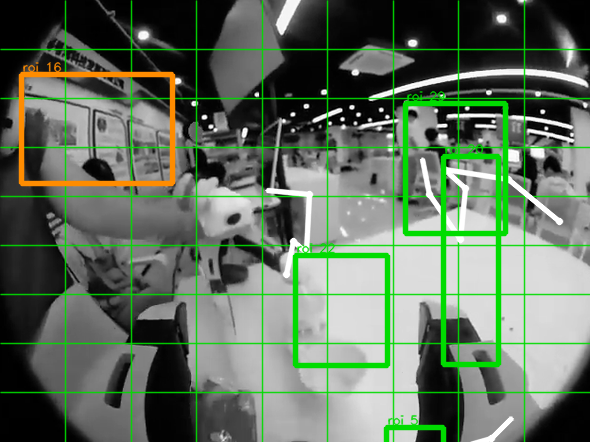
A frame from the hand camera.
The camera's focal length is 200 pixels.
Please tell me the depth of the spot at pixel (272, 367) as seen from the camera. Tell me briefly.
Close to 24.0 centimetres.
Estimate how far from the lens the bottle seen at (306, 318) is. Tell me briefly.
Somewhere near 21.1 centimetres.
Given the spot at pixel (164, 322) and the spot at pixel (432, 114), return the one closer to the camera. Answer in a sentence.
It's the spot at pixel (164, 322).
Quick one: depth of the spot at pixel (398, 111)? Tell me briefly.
About 441.1 centimetres from the camera.
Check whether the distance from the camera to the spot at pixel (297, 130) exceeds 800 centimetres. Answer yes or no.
no
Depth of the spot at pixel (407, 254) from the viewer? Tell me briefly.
48.3 centimetres, roughly.
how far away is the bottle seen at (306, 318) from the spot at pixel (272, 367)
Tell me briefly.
Just about 12.2 centimetres.
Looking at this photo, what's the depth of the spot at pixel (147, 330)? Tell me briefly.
6.5 centimetres or so.
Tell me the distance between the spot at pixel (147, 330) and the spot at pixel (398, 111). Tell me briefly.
Roughly 608.6 centimetres in a straight line.
